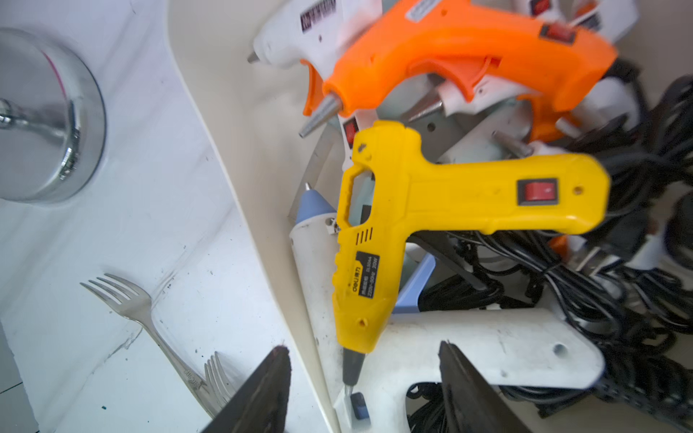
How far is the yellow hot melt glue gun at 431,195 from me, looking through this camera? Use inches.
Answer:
4.2 in
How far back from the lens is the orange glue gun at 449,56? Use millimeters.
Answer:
119 mm
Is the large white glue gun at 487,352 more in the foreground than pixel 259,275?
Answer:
yes
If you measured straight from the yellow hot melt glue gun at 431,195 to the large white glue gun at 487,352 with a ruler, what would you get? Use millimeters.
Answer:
88 mm
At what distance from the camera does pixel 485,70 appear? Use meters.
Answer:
0.119 m
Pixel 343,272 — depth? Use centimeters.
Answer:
11.4 cm
